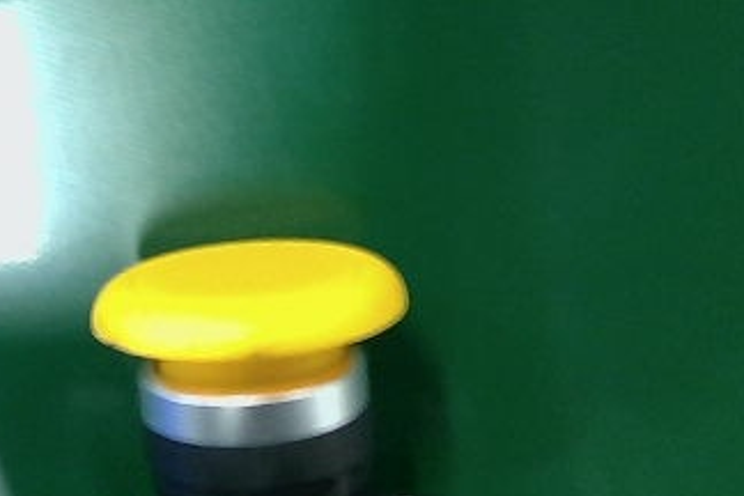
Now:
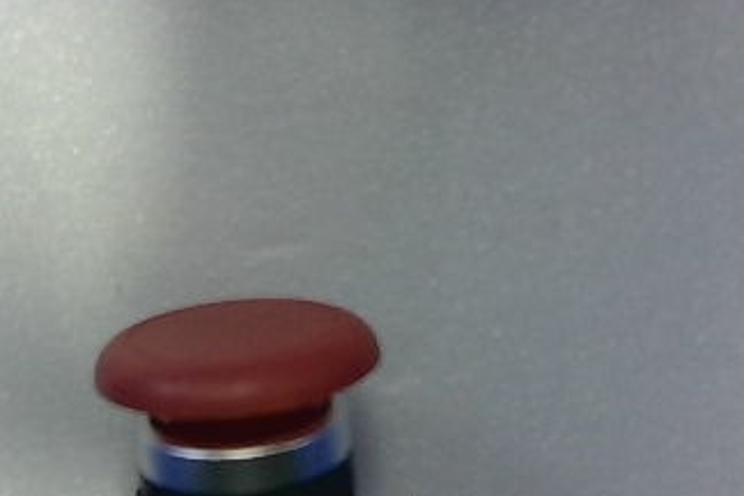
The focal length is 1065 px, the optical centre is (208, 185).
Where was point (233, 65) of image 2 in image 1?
out of view
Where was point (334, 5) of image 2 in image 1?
out of view
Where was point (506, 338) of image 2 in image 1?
out of view
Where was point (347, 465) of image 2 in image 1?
moved
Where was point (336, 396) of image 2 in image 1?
moved
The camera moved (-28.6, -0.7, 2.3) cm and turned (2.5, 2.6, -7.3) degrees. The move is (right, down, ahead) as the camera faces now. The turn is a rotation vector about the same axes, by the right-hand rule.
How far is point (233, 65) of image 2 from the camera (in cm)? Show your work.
Same point in image 1: out of view, so can't triangulate
Estimated depth ~ 16.6 cm
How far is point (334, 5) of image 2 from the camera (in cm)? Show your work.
Same point in image 1: out of view, so can't triangulate
Estimated depth ~ 16.5 cm
